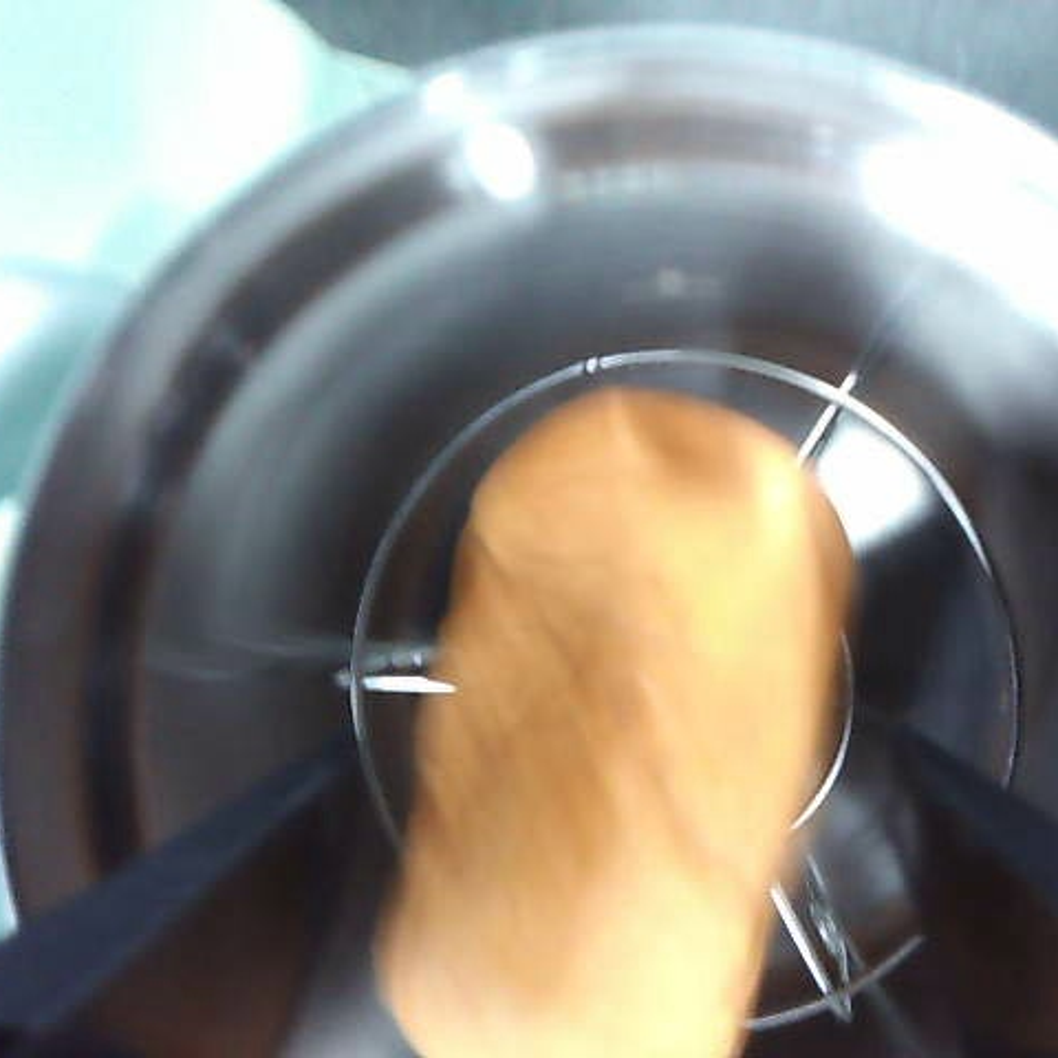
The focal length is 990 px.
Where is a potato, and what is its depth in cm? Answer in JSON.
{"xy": [627, 726], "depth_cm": 11.1}
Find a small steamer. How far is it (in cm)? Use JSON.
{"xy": [98, 664], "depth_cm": 12.2}
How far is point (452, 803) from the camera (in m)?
0.11
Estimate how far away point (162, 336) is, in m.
0.12
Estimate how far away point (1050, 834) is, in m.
0.09
